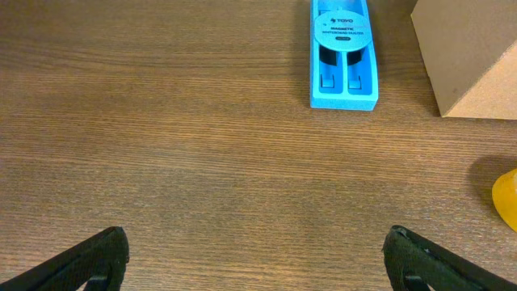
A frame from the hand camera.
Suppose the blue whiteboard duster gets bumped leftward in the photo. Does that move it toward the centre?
yes
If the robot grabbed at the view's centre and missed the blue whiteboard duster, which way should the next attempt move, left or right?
right
